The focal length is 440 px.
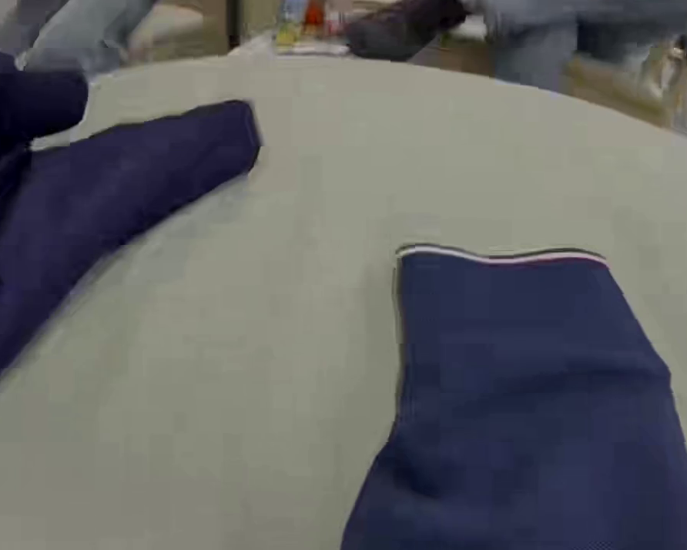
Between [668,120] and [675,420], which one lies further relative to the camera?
[668,120]

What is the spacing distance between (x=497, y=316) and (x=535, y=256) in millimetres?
57

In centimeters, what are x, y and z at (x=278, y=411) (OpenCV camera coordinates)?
(-2.3, 4.4, 14.2)

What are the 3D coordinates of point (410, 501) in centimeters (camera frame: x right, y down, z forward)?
(1.6, 6.2, 10.8)

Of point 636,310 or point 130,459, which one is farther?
point 636,310

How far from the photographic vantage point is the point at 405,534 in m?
0.10

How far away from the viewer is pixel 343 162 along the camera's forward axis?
267 millimetres

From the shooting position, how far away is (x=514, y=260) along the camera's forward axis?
0.585 ft

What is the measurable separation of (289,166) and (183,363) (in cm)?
14.4

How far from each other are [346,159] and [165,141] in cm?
10.7

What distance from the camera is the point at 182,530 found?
113mm

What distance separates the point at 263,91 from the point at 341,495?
0.35 metres

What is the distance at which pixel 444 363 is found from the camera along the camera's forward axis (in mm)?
140

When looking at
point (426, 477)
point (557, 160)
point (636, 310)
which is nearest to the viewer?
point (426, 477)

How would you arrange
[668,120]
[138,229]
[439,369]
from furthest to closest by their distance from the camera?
1. [668,120]
2. [138,229]
3. [439,369]

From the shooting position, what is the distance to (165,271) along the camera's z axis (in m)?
0.20

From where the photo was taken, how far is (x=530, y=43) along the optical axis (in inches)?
24.82

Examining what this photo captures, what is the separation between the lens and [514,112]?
0.36 meters

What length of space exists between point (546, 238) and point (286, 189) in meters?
0.14

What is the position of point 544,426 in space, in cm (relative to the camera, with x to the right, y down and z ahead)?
(6.0, 4.5, 11.6)

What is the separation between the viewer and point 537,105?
395 millimetres

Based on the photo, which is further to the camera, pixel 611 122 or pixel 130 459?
pixel 611 122

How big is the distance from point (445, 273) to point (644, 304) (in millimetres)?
107
